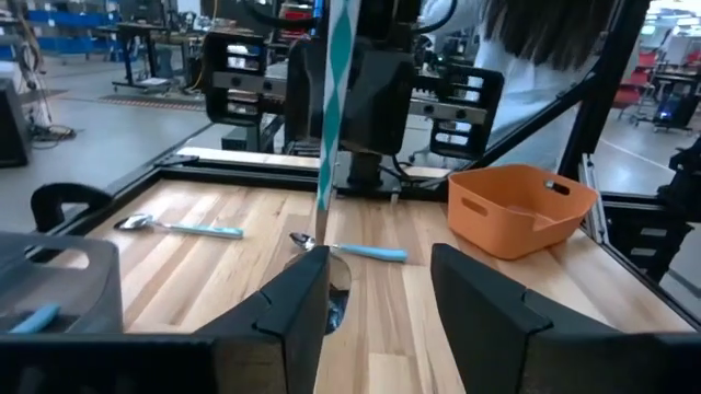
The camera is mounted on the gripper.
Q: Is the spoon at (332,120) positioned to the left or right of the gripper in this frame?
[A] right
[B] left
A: B
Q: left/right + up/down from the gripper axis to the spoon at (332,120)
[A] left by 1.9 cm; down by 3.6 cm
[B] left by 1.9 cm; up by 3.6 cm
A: B
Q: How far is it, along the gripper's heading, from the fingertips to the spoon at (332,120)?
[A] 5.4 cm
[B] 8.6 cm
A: A
